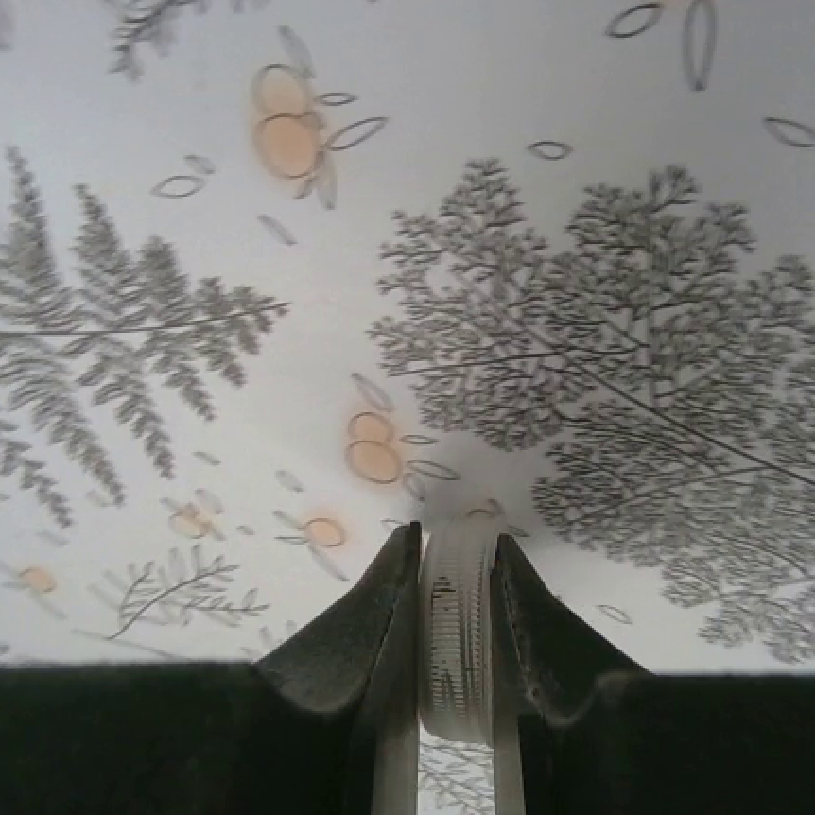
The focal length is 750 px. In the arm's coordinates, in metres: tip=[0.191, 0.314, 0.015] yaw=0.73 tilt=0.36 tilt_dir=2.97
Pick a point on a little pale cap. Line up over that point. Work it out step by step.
Little pale cap: at (456, 653)
Going straight down, the gripper lands at: (458, 546)
Gap right in the picture ≈ 0.007 m
Gap up in the picture ≈ -0.003 m
Picture right, in the arm's axes = (cos(yaw), sin(yaw)) = (cos(0.73), sin(0.73)) = (0.745, 0.667)
Picture up, in the arm's axes = (-sin(yaw), cos(yaw)) = (-0.667, 0.745)
Move = gap right * picture right + gap up * picture up = 0.007 * (0.745, 0.667) + (-0.003) * (-0.667, 0.745) = (0.007, 0.002) m
New position = tip + move = (0.191, 0.314) + (0.007, 0.002) = (0.198, 0.316) m
Length of the move = sqrt(0.007^2 + 0.002^2) = 0.007 m
Lined up to begin with (within 0.02 m)? 0.007 < 0.02, so yes
